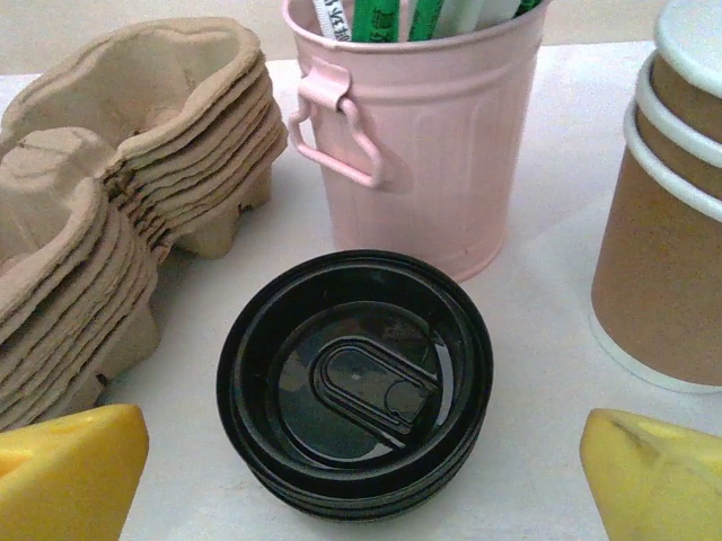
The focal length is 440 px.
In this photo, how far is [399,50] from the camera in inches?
4.95

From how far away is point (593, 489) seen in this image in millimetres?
91

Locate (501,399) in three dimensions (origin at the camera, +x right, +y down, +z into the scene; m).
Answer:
(0.056, 0.050, 0.172)

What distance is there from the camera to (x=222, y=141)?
7.38 inches

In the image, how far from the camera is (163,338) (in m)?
0.21

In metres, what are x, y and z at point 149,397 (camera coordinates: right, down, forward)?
(-0.091, 0.055, 0.191)

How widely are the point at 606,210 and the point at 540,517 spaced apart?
159 mm

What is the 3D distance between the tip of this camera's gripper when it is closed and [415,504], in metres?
0.05

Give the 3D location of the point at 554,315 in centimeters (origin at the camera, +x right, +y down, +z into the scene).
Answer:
(8.6, 2.0, 19.4)

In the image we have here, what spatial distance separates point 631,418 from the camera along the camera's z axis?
8.4 cm

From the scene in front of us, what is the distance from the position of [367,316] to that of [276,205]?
120mm

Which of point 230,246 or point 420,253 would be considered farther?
point 230,246

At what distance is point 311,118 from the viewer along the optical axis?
0.528 ft

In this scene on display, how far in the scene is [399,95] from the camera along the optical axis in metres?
0.14

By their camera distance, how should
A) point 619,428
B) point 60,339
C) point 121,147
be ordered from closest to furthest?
point 619,428, point 60,339, point 121,147

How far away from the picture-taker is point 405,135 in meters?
0.15

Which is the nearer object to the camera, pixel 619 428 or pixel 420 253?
pixel 619 428

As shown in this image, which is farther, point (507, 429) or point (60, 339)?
point (507, 429)

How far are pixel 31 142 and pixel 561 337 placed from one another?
232mm

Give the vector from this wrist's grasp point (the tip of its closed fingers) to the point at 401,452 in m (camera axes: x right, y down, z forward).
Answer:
(0.012, 0.023, 0.044)

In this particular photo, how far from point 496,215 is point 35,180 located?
18.4 centimetres

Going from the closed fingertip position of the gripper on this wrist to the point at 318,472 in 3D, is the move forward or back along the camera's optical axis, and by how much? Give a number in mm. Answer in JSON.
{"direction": "forward", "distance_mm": 30}

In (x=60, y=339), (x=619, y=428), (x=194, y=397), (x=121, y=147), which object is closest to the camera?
(x=619, y=428)

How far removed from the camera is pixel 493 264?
8.50 inches

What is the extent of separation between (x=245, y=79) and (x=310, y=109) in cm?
5.2

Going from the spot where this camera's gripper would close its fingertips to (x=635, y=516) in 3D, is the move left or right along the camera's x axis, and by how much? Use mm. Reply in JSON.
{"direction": "right", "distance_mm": 48}

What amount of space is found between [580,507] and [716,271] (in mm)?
87
